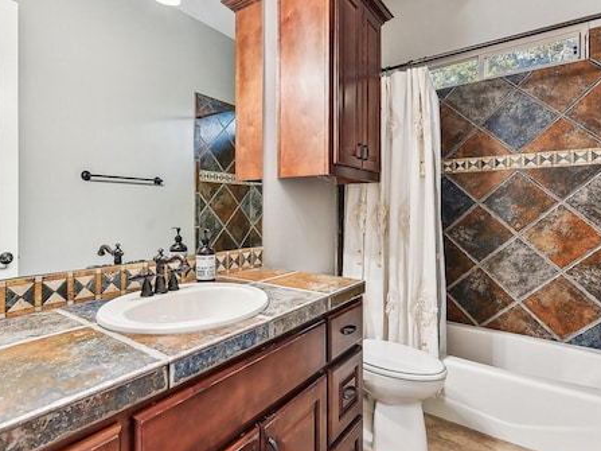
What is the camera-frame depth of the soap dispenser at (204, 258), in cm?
129.2
